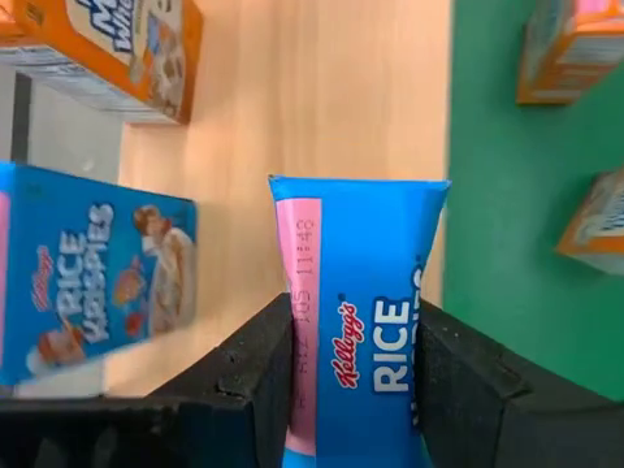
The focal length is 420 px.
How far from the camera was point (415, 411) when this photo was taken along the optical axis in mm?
88

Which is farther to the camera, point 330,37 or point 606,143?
point 606,143

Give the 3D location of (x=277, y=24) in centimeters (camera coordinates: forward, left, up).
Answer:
(24.5, 2.0, 12.2)

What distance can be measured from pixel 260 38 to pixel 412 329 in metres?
0.216

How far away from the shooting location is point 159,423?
0.035 m

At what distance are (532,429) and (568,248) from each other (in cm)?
30.9

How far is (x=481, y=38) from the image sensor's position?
0.363 metres

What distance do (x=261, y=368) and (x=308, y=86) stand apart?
203 millimetres

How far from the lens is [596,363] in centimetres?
33.1

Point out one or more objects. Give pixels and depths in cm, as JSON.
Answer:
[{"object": "blue cereal box", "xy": [360, 299], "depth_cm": 8.6}]

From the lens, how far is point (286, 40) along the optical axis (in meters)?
0.244

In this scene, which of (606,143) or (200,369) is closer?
(200,369)

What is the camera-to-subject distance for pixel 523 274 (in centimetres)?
34.6

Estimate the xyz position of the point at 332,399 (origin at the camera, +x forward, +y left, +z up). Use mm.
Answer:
(86, -4, -34)

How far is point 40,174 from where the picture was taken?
14.2 centimetres

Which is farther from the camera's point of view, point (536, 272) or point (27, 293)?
point (536, 272)

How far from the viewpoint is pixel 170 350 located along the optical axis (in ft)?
0.815

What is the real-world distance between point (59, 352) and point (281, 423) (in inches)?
4.32
